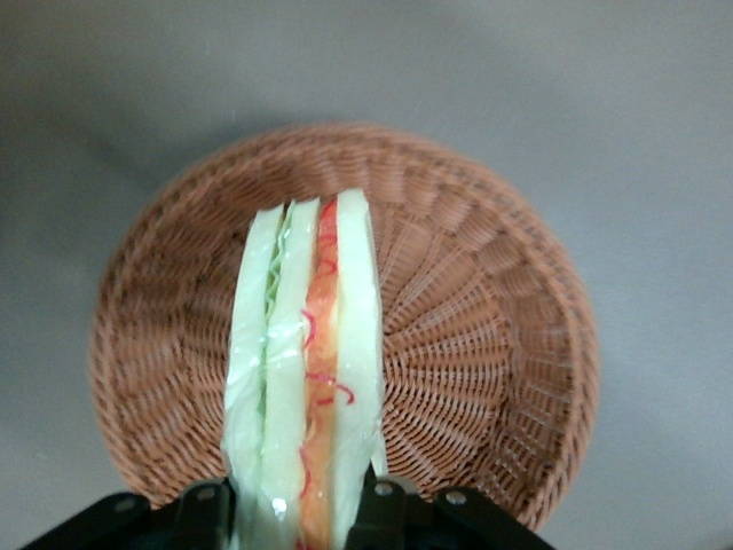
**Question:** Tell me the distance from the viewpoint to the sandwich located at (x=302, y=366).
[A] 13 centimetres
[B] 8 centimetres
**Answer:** A

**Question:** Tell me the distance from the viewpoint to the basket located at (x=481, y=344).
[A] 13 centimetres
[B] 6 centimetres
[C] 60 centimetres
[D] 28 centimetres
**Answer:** D

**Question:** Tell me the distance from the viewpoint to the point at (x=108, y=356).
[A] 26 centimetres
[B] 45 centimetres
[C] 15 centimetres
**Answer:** A

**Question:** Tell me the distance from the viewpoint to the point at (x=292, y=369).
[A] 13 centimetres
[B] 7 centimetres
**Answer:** A

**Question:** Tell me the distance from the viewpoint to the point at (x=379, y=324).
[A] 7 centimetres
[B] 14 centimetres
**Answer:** B

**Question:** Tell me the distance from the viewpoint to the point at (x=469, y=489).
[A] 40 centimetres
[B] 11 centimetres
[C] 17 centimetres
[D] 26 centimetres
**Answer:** B

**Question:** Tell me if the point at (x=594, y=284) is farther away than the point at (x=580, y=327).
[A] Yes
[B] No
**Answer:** A

